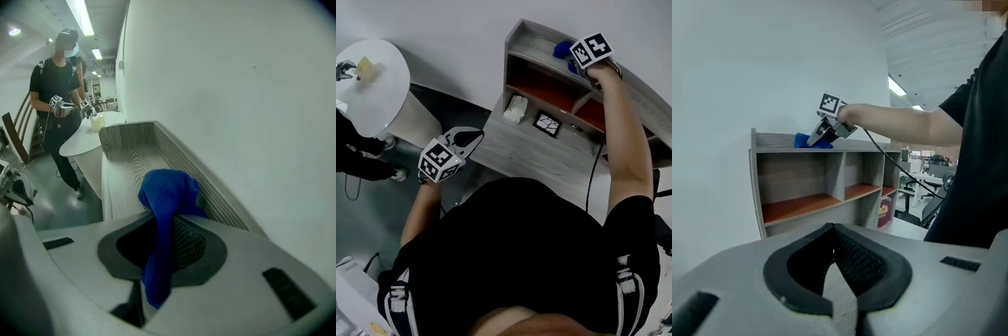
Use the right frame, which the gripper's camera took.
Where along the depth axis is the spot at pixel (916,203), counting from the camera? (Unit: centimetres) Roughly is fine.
277 centimetres.
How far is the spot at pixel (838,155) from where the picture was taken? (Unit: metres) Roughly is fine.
0.49 metres.
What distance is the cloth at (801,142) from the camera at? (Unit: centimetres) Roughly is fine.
42 centimetres.
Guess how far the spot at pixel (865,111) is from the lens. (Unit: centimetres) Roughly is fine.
36 centimetres.
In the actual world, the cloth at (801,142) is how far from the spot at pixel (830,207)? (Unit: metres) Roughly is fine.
0.27 metres.
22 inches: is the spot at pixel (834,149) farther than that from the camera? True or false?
False.
